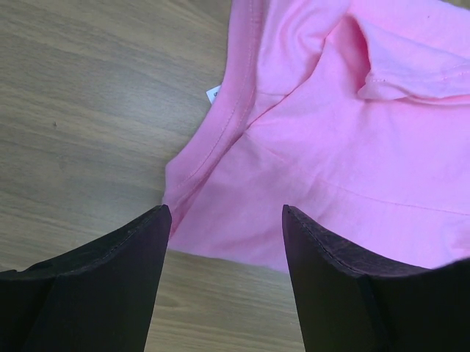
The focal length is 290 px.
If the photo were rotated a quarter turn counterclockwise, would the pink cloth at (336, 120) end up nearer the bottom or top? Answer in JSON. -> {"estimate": "top"}
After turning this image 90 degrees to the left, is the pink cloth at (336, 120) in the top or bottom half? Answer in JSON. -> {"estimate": "top"}
